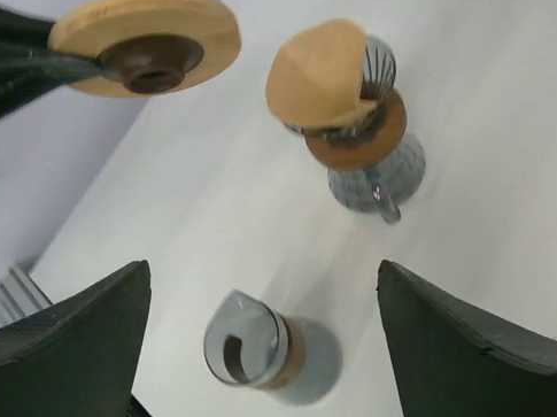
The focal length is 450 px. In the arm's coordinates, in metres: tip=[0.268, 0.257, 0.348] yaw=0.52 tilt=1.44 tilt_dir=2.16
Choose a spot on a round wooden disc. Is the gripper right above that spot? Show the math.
Round wooden disc: pixel (115, 18)
Spot straight below the gripper: (440, 403)
Offset right in the image ≈ -0.075 m
Offset up in the image ≈ 0.151 m
Image right, in the arm's axes = (cos(yaw), sin(yaw)) = (cos(0.52), sin(0.52)) = (0.868, 0.497)
Image up, in the arm's axes = (-sin(yaw), cos(yaw)) = (-0.497, 0.868)
Move = offset right × image right + offset up × image up = -0.075 × (0.868, 0.497) + 0.151 × (-0.497, 0.868) = (-0.140, 0.094) m
Target = tip + move = (0.268, 0.257) + (-0.140, 0.094) = (0.128, 0.351) m
Distance to move = √((-0.140)² + 0.094²) = 0.169 m
Lined up (within 0.02 m)? 0.169 ≥ 0.02, so no
